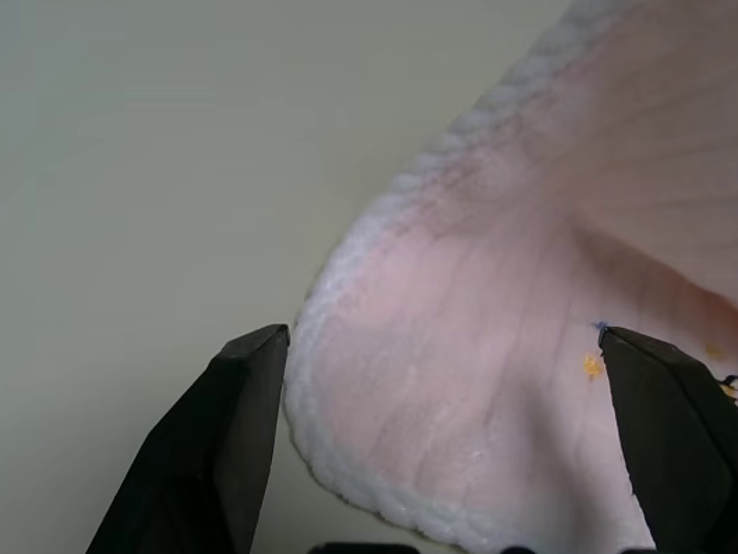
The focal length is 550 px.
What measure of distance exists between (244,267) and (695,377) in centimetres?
13.2

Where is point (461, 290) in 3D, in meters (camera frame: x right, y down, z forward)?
(0.030, 0.005, 0.177)

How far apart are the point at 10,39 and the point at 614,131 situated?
24.6 centimetres

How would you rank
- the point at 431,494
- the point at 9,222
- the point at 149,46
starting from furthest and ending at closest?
the point at 149,46
the point at 9,222
the point at 431,494

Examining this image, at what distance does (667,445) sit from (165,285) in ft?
0.46

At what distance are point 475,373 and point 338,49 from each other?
186 mm

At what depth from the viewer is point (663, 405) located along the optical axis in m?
0.09

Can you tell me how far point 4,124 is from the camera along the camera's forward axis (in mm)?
207

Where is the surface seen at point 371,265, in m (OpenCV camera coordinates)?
(0.001, -0.003, 0.182)

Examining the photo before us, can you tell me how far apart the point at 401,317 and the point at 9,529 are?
111 millimetres

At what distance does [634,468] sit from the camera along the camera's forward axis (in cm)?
10.0

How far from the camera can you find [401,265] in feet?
0.60

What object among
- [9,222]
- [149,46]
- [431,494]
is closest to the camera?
[431,494]

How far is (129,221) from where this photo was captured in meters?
0.19

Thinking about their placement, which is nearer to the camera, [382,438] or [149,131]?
[382,438]

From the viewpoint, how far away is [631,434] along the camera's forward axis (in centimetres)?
10.3

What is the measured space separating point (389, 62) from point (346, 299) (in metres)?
0.15

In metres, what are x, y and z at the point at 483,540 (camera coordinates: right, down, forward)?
(0.028, 0.066, 0.134)

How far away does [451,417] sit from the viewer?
0.506 feet

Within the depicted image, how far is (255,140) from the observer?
0.725ft

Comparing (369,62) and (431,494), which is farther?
(369,62)

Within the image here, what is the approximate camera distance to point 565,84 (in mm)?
135
